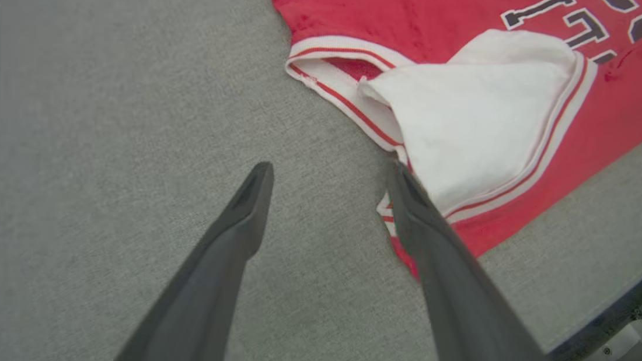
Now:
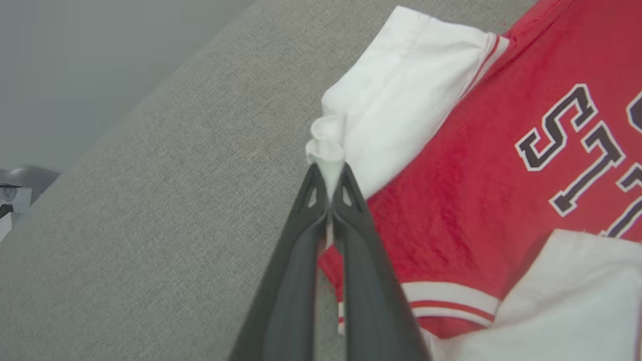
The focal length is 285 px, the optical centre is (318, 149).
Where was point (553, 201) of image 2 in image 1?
[504, 15]
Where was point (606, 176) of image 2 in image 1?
[556, 10]
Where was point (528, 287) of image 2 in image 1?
[461, 60]
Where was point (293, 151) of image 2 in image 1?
out of view
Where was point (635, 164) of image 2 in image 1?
[583, 9]
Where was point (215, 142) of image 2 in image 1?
out of view
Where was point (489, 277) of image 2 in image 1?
[431, 55]
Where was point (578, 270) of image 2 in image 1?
[508, 51]
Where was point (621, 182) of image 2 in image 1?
[567, 18]
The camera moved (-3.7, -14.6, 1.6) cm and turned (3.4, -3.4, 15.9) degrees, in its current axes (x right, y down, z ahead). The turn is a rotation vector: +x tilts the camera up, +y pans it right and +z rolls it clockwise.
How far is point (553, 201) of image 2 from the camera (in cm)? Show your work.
Same point in image 1: (504, 15)
Lens distortion: too large to triangulate
Depth ≈ 17.3 cm
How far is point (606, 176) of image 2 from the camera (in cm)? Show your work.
Same point in image 1: (556, 10)
Lens distortion: too large to triangulate
Depth ≈ 17.3 cm
